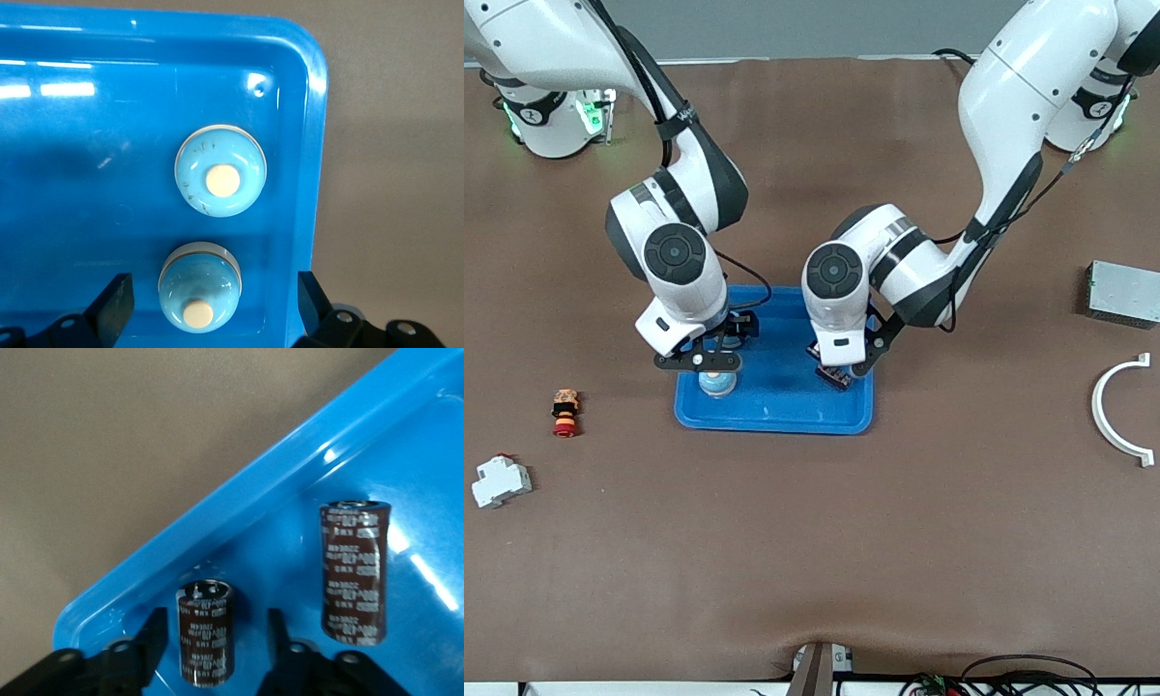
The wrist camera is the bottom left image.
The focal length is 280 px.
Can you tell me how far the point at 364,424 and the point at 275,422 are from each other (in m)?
0.04

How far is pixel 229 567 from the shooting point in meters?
0.15

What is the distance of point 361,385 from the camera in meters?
0.10

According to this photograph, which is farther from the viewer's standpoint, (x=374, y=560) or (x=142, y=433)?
(x=142, y=433)

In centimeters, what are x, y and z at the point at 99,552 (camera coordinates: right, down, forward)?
(-8.0, 1.6, 16.5)

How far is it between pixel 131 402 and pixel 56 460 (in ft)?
0.18

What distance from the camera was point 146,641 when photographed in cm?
12.3

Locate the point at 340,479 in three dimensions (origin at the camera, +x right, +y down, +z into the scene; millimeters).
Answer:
(50, -21, 131)

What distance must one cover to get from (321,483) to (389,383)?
4.8cm

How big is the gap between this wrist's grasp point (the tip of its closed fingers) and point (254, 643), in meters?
0.02

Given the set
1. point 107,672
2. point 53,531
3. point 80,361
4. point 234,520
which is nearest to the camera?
point 107,672

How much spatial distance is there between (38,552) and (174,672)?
11.2 centimetres

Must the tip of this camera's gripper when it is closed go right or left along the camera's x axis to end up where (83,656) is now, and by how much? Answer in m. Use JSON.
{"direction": "left", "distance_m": 0.049}

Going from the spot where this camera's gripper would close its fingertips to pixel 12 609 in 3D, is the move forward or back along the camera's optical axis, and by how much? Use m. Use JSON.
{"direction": "forward", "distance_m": 0.020}

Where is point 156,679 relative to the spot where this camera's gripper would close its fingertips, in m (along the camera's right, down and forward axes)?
(-0.037, 0.032, 0.005)

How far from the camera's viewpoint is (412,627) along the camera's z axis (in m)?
0.14

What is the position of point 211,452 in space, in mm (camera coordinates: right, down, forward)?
(-12, -37, 143)

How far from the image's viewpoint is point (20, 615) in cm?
18.4

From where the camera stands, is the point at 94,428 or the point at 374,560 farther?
the point at 94,428

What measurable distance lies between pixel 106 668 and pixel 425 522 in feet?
0.48

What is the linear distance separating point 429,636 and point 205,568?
4.69 inches

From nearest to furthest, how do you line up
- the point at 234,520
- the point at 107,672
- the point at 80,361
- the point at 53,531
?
the point at 107,672, the point at 234,520, the point at 80,361, the point at 53,531

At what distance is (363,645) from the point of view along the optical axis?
0.391 feet

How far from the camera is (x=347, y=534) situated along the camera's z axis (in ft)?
0.37

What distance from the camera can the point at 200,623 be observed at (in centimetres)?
13.0

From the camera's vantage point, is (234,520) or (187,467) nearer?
(234,520)

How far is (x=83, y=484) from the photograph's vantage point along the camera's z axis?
0.517 ft
